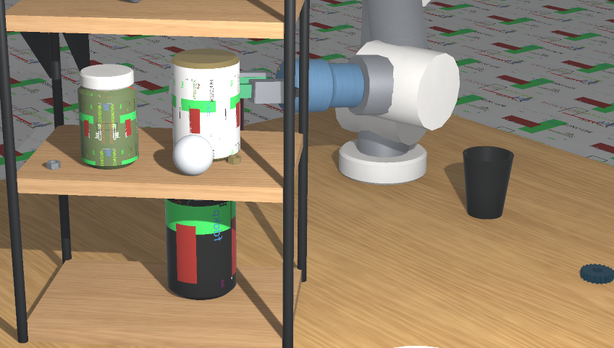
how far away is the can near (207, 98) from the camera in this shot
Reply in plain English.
Close to 1.33 metres.
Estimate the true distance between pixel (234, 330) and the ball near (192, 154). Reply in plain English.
They're about 0.20 metres apart.
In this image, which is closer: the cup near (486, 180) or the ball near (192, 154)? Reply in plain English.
Pretty sure it's the ball.
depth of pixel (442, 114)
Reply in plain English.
Around 1.64 metres.
